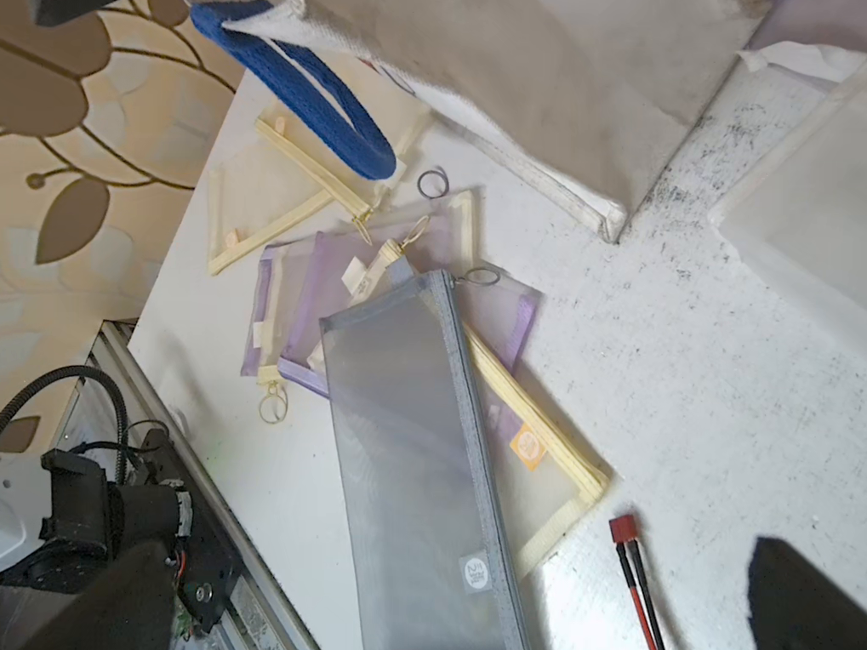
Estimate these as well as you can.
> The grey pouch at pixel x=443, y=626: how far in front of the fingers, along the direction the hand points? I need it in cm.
15.9
